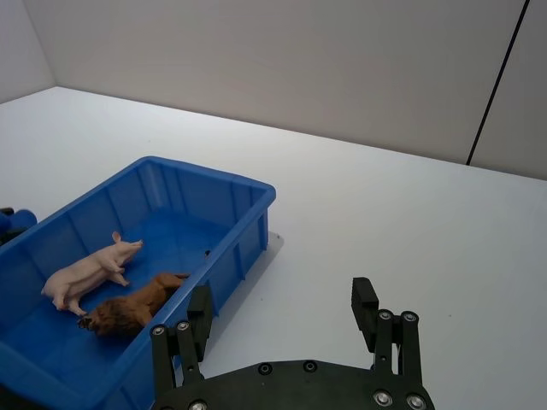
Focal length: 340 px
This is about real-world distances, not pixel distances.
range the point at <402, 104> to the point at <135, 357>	46.4 cm.
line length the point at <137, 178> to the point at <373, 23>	36.8 cm.
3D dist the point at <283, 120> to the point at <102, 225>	35.9 cm.
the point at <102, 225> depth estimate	35.6 cm.
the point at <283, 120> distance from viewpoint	59.9 cm.
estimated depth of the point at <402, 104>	49.0 cm.
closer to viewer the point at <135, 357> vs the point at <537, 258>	The point at <135, 357>.
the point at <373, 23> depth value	45.0 cm.
